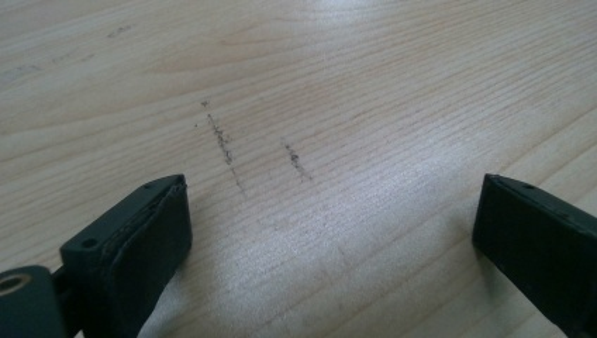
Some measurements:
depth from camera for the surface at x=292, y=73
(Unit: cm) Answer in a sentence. The z-distance from the camera to the surface at x=292, y=73 is 12.5 cm.
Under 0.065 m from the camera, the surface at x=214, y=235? nope
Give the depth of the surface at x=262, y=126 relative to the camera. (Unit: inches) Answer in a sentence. The surface at x=262, y=126 appears at a camera distance of 4.5 in.
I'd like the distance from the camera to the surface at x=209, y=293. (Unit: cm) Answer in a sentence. From the viewpoint of this photo, the surface at x=209, y=293 is 9.2 cm away.
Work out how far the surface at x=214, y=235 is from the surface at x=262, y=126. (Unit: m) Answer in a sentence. Measured point to point, the surface at x=214, y=235 and the surface at x=262, y=126 are 0.043 m apart.
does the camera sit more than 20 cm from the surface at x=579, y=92 nope
